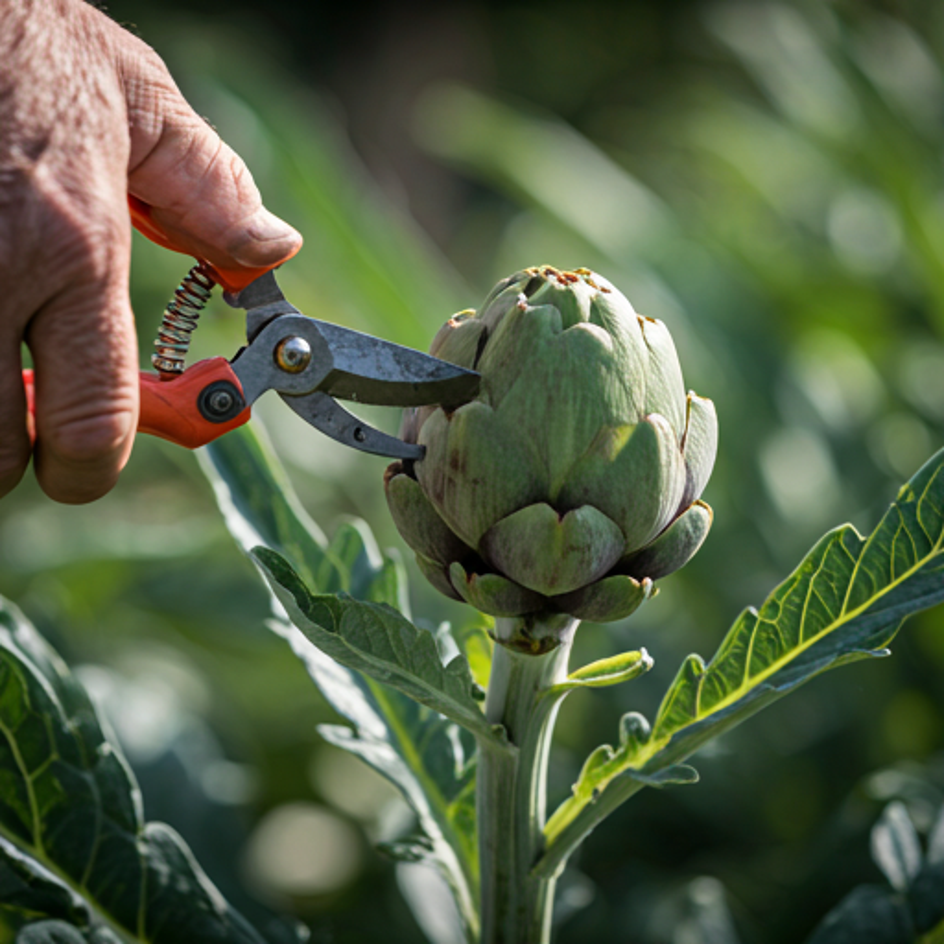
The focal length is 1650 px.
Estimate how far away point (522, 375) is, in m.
0.46
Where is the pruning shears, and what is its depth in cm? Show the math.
Pixel: (279, 364)
Endpoints: (24, 371), (467, 401)
Apparent span = √((467 - 24)² + (401 - 371)²) = 444 px
Real span ≈ 13.6 cm
Depth = focal length · real span / apparent span = 1650 · 13.6 / 444 = 50.5 cm
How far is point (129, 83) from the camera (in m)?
0.47
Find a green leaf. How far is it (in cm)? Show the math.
Pixel: (356, 694)
Endpoints: (235, 432), (474, 933)
Apparent span = √((474 - 235)² + (933 - 432)²) = 555 px
Real span ≈ 18.7 cm
Depth = focal length · real span / apparent span = 1650 · 18.7 / 555 = 55.6 cm
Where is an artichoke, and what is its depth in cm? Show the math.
Pixel: (559, 454)
Endpoints: (526, 613), (592, 273)
Apparent span = √((592 - 526)² + (613 - 273)²) = 346 px
Real span ≈ 9.7 cm
Depth = focal length · real span / apparent span = 1650 · 9.7 / 346 = 46.3 cm
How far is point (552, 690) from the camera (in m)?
0.49
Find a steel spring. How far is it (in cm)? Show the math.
Pixel: (181, 319)
Endpoints: (161, 373), (203, 264)
Apparent span = √((203 - 161)² + (373 - 264)²) = 117 px
Real span ≈ 3.5 cm
Depth = focal length · real span / apparent span = 1650 · 3.5 / 117 = 49.4 cm
